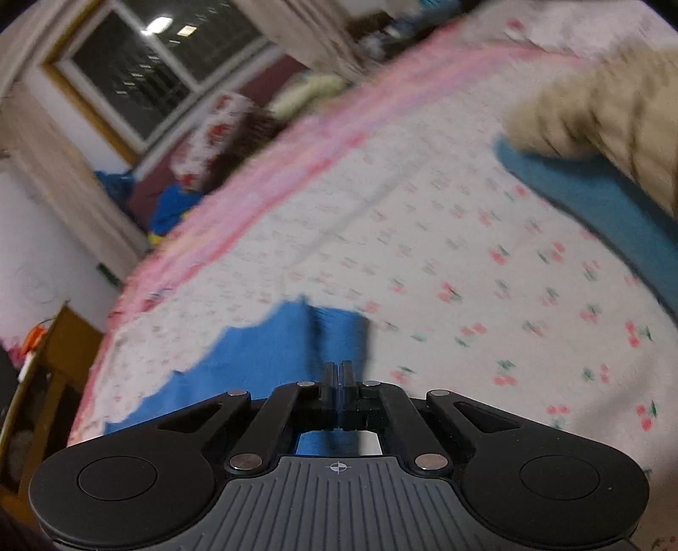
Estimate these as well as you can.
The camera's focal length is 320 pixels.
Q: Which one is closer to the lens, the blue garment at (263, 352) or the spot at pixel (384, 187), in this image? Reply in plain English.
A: The blue garment at (263, 352) is nearer the lens.
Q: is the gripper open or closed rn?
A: closed, or nearly so
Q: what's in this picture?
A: A black gripper in front of a bed with a cherry-print sheet, with blue fabric lying on it, more bedding around the edges and a window behind.
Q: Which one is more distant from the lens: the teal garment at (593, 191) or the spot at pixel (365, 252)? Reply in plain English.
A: The spot at pixel (365, 252), by depth.
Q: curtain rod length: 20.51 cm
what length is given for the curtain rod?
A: The curtain rod is listed as 20.51 cm long.
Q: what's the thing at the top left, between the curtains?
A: a window
